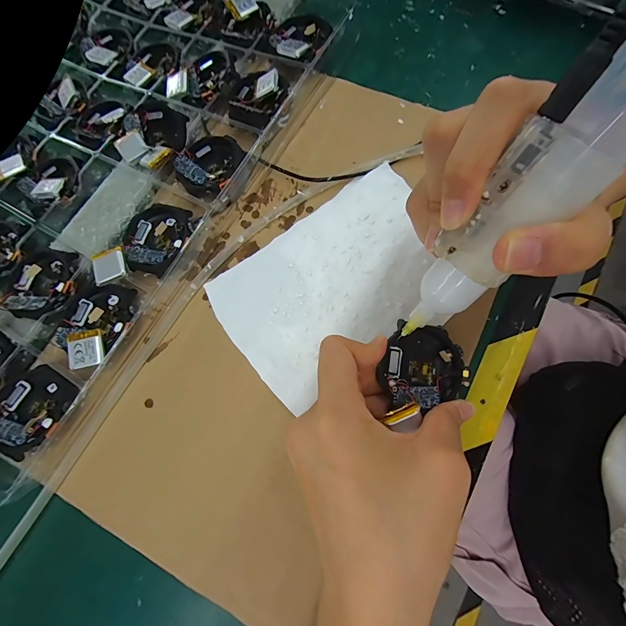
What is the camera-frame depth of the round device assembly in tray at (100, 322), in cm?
21.1
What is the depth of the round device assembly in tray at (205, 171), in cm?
24.2
